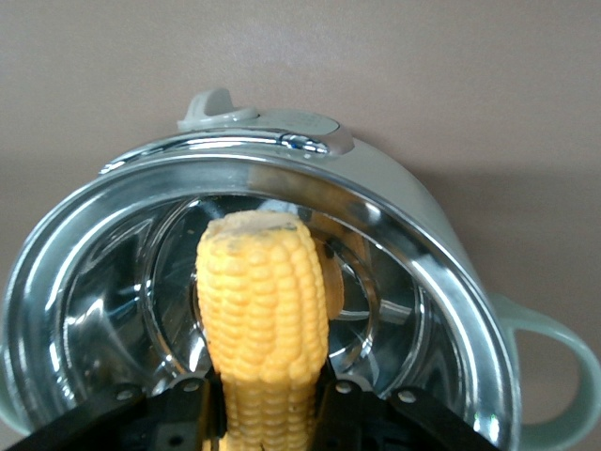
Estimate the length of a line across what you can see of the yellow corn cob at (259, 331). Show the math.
Real span ≈ 4.3 cm
Opposite edges: (206, 337), (327, 325)
Apparent span = √((327 - 206)² + (337 - 325)²) = 122 px
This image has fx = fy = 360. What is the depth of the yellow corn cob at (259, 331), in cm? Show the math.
Depth = focal length · real span / apparent span = 360 · 4.3 / 122 = 12.7 cm
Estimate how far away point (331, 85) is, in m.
0.242
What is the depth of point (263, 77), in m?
0.247
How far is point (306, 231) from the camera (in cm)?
12.9
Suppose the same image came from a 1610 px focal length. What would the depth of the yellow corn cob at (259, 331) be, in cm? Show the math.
Depth = focal length · real span / apparent span = 1610 · 4.3 / 122 = 56.7 cm
